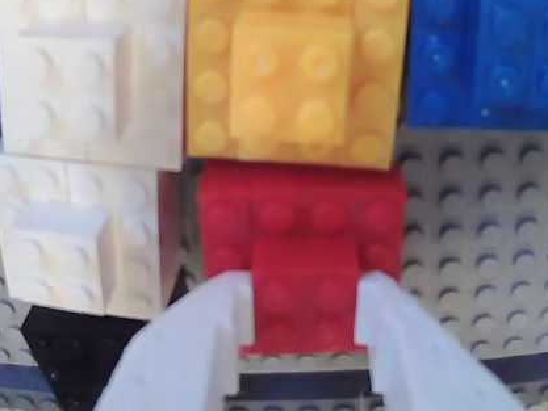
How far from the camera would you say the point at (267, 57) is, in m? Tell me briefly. From the viewpoint of this photo, the point at (267, 57) is 0.097m away.
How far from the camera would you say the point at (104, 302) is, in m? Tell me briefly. From the viewpoint of this photo, the point at (104, 302) is 0.122m away.
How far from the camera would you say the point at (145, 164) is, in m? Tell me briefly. From the viewpoint of this photo, the point at (145, 164) is 0.118m away.
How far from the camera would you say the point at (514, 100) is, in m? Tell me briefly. From the viewpoint of this photo, the point at (514, 100) is 0.096m away.
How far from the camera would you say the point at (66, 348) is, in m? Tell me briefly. From the viewpoint of this photo, the point at (66, 348) is 0.138m away.
